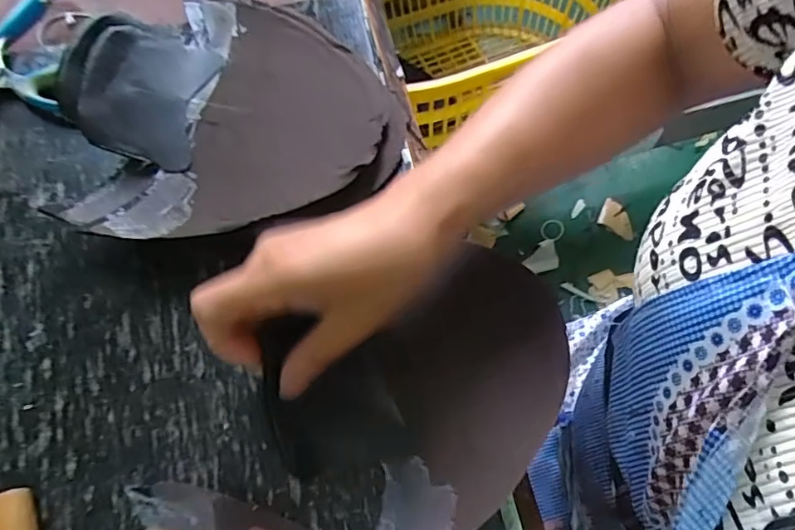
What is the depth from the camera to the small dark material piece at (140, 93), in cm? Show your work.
Opposite edges: (57, 73), (194, 120)
Real span across the view: about 9.4 cm
Span in pixels = sqrt((194 - 57)^2 + (120 - 73)^2) = 145 px
Focal length: about 530 px
Depth = focal length * real span / span in pixels = 530 * 9.4 / 145 = 34.4 cm
